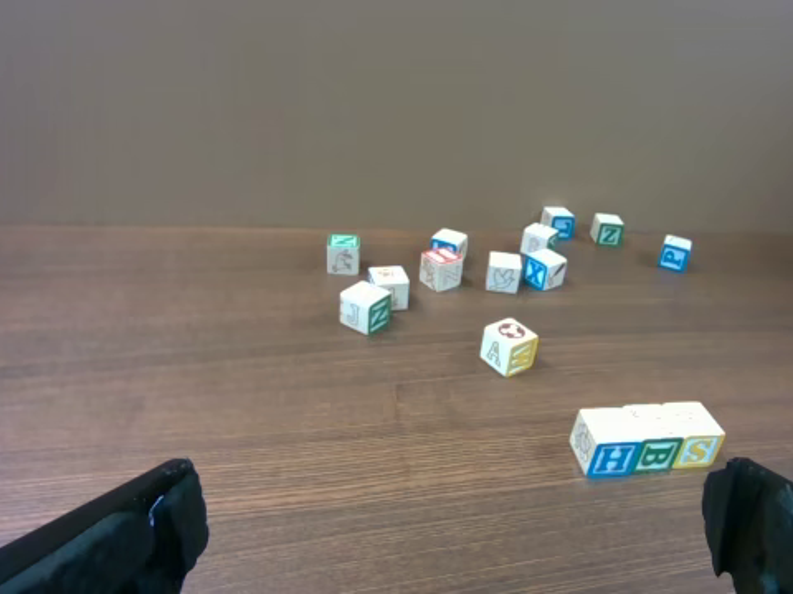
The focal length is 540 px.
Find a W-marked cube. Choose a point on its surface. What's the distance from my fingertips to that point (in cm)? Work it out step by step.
Where the fingertips would meet: pixel (458, 488), depth ≈ 9.5 cm
W-marked cube: pixel (365, 297), depth ≈ 43.0 cm
Forward = object depth - fingertip depth = 43.0 - 9.5 = 33.5 cm
Right of the fingertips ≈ -7.8 cm
Down from the fingertips ≈ -3.5 cm
Distance = √(forward² + right² + down²) = √(33.5² + (-7.8)² + (-3.5)²) = 34.6 cm
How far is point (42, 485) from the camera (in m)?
0.281
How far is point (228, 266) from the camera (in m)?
0.509
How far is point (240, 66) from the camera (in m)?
0.511
